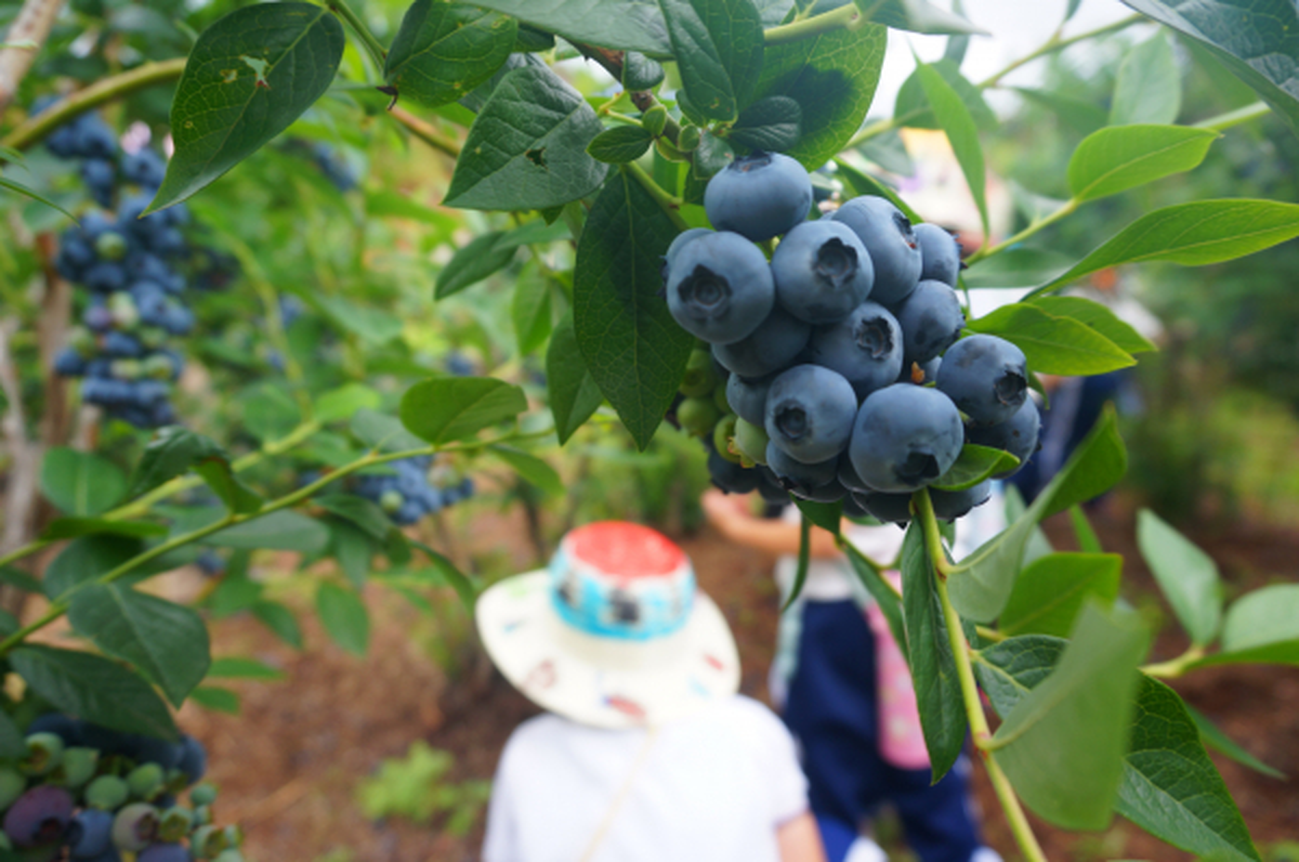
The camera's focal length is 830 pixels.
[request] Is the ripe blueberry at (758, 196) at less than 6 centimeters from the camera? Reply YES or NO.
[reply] NO.
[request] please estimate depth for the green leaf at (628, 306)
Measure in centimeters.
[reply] 14.8
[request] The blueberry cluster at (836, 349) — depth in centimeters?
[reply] 13.7
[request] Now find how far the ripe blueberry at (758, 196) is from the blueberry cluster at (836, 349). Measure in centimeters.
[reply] 2.8
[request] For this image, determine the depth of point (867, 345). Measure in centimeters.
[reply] 13.8
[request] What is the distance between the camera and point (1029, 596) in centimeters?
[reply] 16.1
